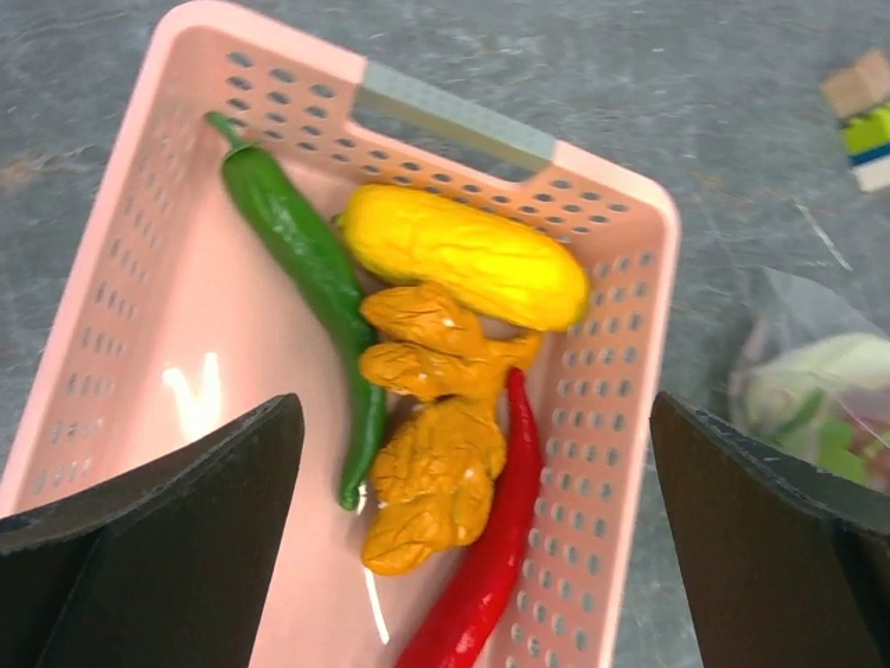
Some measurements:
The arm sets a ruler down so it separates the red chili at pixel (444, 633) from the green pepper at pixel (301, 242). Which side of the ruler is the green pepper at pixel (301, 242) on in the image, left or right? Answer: left
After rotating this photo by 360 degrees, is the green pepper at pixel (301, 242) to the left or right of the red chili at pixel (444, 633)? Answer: left
